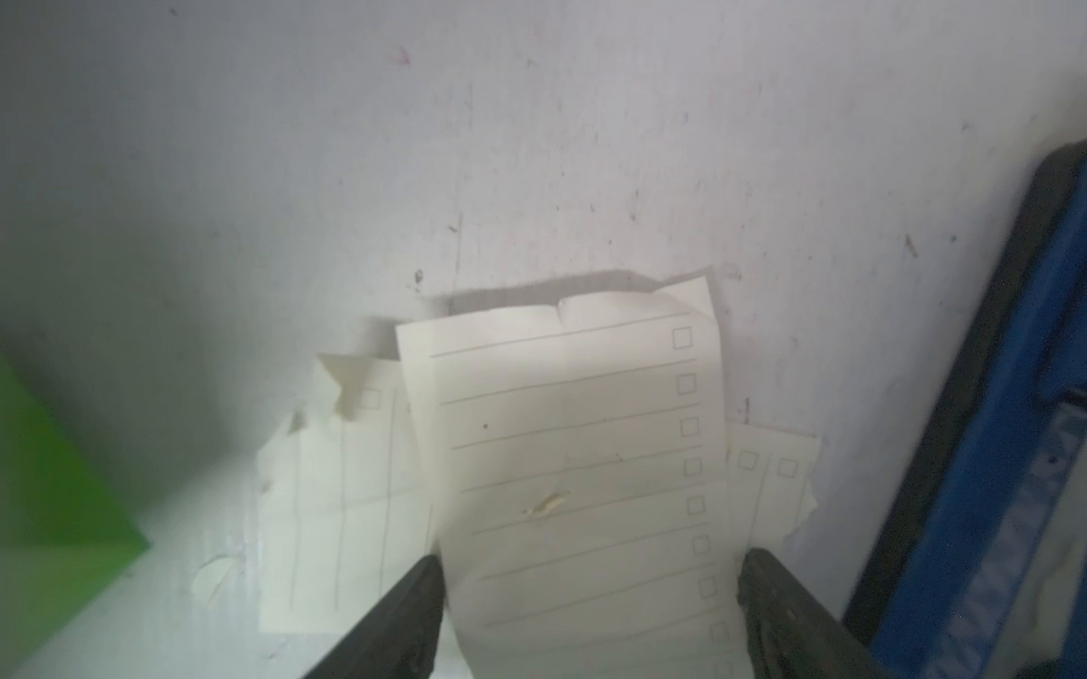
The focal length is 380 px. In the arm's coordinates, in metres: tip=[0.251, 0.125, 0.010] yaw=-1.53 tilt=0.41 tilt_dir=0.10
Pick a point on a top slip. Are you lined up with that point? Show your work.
Top slip: pixel (577, 458)
Where the gripper would land: (585, 571)
Offset right in the picture ≈ -0.003 m
Offset up in the picture ≈ 0.026 m
Picture right, in the arm's axes = (cos(yaw), sin(yaw)) = (cos(-1.53), sin(-1.53)) = (0.041, -0.999)
Picture up, in the arm's axes = (-sin(yaw), cos(yaw)) = (0.999, 0.041)
Move = offset right × picture right + offset up × picture up = -0.003 × (0.041, -0.999) + 0.026 × (0.999, 0.041) = (0.026, 0.004) m
New position = tip + move = (0.251, 0.125) + (0.026, 0.004) = (0.277, 0.129) m
Length of the move = √(0.026² + 0.004²) = 0.026 m
Lined up (within 0.02 m)? 0.026 ≥ 0.02, so no
